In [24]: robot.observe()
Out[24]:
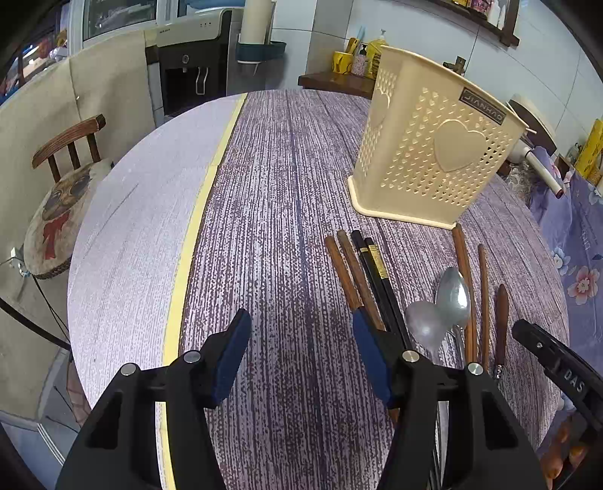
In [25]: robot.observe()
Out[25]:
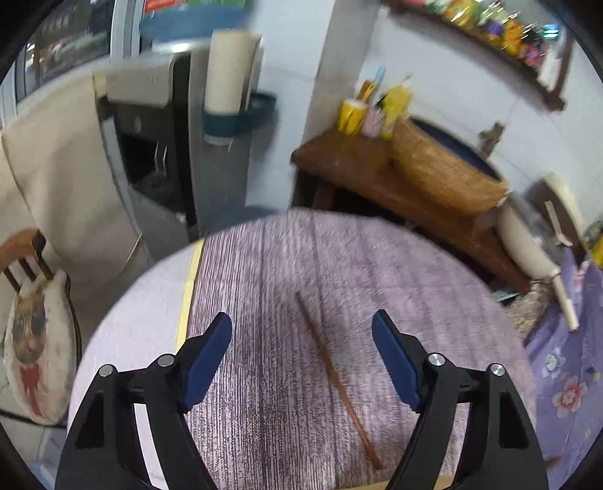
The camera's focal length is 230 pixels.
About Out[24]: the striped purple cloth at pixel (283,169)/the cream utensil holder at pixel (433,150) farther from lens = The striped purple cloth.
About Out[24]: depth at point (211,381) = 6.2 centimetres.
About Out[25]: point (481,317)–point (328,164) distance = 47.5 centimetres.
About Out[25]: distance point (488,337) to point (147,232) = 101.7 centimetres.
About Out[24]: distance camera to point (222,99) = 37.0 centimetres.
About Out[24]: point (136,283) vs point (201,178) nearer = Point (136,283).
